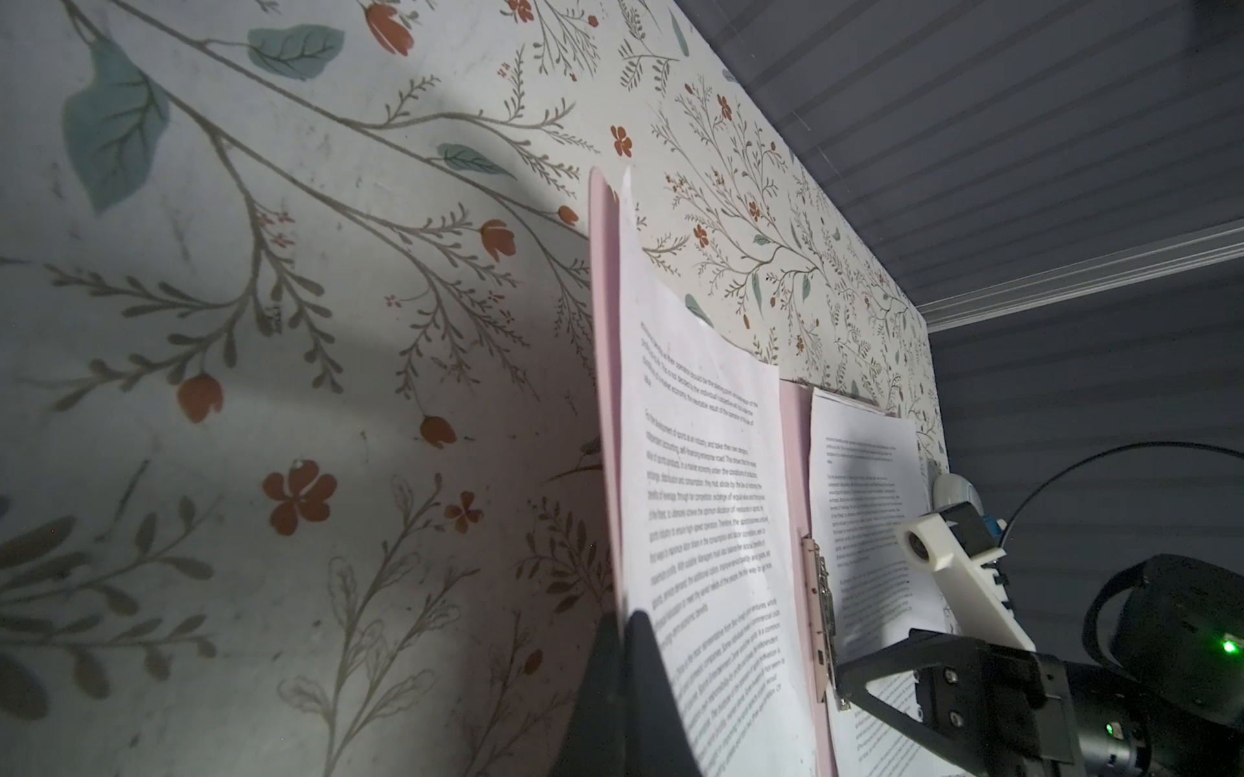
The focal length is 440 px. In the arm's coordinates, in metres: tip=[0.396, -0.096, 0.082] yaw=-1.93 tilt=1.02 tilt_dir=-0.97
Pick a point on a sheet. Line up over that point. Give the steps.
Sheet: pixel (732, 535)
Going straight down, the gripper lands at: (475, 608)
Offset right in the image ~ 0.119 m
Offset up in the image ~ 0.020 m
Image right, in the arm's axes = (cos(yaw), sin(yaw)) = (cos(-1.93), sin(-1.93)) = (-0.352, -0.936)
Image up, in the arm's axes = (-sin(yaw), cos(yaw)) = (0.936, -0.352)
Move = offset right * image right + offset up * image up = 0.119 * (-0.352, -0.936) + 0.020 * (0.936, -0.352) = (-0.023, -0.118) m
Target = tip + move = (0.396, -0.096) + (-0.023, -0.118) = (0.373, -0.214) m
Distance to move = sqrt((-0.023)**2 + (-0.118)**2) = 0.120 m
Already lined up (within 0.02 m)? 0.120 >= 0.02, so no
